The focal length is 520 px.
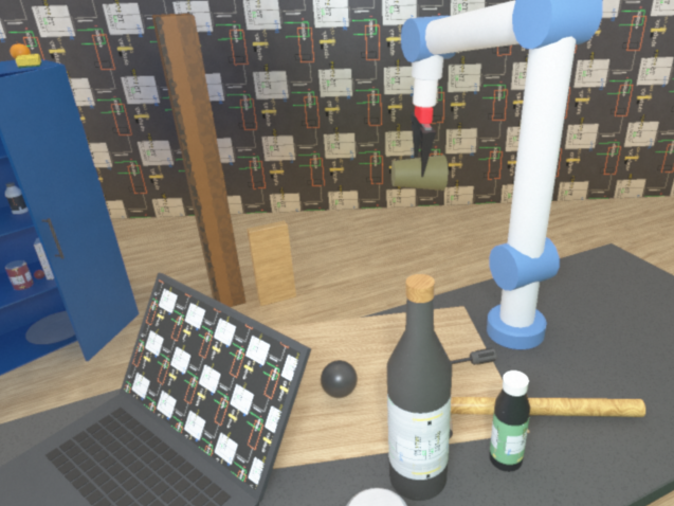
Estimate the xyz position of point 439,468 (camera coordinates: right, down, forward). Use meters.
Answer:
(0.127, 0.265, 0.633)

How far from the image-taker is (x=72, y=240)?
2202mm

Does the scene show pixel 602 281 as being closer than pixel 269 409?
No

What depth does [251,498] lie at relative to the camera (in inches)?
26.18

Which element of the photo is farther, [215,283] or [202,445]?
[215,283]

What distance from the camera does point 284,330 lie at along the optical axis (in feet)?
3.24

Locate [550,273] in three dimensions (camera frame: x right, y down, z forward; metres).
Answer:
(0.356, 0.035, 0.841)

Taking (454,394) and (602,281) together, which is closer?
(454,394)

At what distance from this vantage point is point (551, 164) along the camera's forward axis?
2.449 ft

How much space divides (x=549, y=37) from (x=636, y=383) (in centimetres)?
54.4

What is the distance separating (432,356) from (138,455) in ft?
1.47

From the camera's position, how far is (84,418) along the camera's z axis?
2.671 feet

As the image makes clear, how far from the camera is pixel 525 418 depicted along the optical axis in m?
0.63

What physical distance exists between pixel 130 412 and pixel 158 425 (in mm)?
58

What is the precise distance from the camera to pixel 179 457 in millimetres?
731

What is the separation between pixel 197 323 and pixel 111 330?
1.89 metres

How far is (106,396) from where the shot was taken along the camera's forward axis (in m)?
0.87
